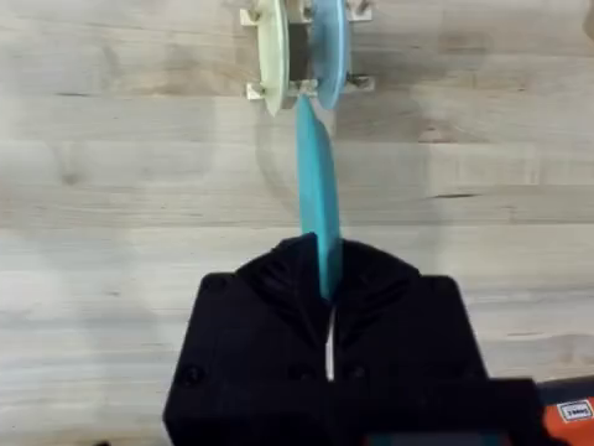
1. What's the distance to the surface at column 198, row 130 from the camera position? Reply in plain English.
That's 469 mm.
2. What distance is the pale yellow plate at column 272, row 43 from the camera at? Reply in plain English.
The depth is 375 mm.
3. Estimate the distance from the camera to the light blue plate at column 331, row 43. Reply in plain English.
363 mm or so.
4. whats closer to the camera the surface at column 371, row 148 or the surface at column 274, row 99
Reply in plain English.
The surface at column 274, row 99, I think.
